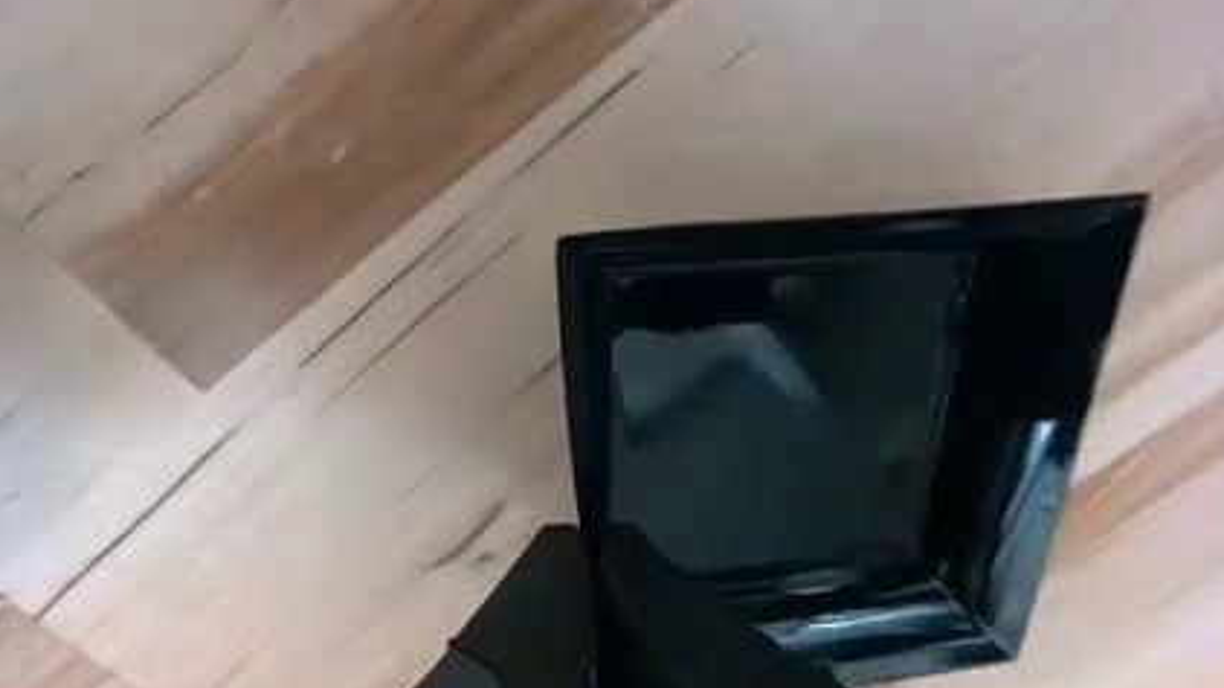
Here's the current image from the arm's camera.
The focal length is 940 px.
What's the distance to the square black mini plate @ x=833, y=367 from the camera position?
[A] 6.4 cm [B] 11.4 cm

[B]

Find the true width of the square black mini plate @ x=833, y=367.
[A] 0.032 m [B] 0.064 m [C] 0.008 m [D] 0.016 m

[B]

